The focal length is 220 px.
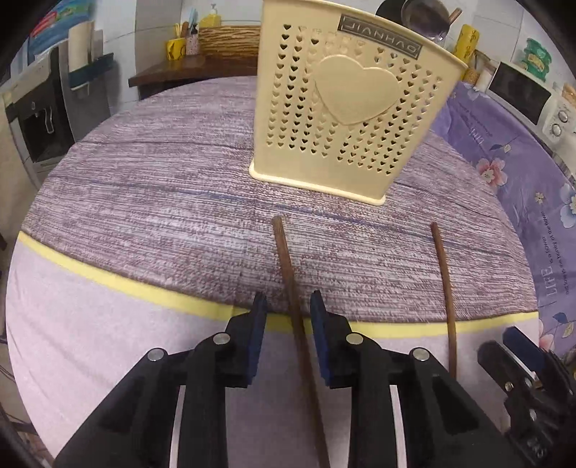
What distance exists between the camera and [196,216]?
0.512 feet

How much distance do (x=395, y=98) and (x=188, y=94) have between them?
14.14 inches

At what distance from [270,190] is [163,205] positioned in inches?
3.64

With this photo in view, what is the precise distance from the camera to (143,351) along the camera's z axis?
97 millimetres

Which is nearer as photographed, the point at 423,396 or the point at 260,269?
the point at 423,396

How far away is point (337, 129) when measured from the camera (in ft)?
0.470

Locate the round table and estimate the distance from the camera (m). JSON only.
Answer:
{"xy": [126, 201], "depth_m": 0.155}

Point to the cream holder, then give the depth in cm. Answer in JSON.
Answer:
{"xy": [345, 119], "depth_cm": 13.4}

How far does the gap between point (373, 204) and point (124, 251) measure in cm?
21.8

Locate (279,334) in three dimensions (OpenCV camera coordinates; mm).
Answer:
(-5, 54, 120)

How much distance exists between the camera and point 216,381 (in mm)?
56

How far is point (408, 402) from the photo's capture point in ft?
0.179

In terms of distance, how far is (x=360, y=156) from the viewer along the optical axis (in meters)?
0.160

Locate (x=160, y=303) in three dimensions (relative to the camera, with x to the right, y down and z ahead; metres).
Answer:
(-0.079, 0.038, 0.117)

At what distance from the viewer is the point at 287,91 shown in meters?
0.123

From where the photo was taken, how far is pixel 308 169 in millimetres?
180

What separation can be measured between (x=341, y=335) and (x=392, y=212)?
0.158 metres

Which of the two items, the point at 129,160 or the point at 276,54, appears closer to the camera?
the point at 276,54

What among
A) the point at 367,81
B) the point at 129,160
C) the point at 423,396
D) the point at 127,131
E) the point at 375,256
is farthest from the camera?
the point at 127,131
